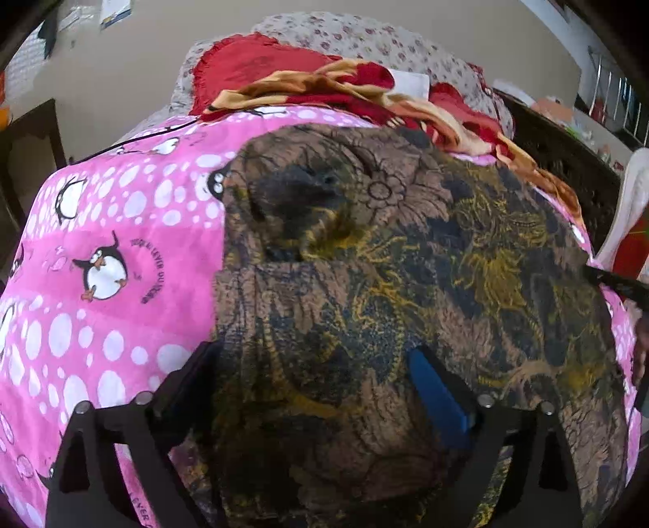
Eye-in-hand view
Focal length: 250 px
depth at point column 176, row 270:
12.6 cm
estimated 3D distance, point column 282, row 418 to the pink penguin bedsheet at column 101, row 243:
15.9 cm
the pink penguin bedsheet at column 101, row 243 depth:
12.3 cm
closest between point column 189, row 226 and point column 316, row 445:
Point column 316, row 445
point column 131, row 288 distance from viewpoint:
11.2 cm
estimated 3D distance, point column 176, row 270 to point column 131, row 288:
3.0 cm
point column 114, row 215 vs point column 282, row 418 closest:
Point column 282, row 418
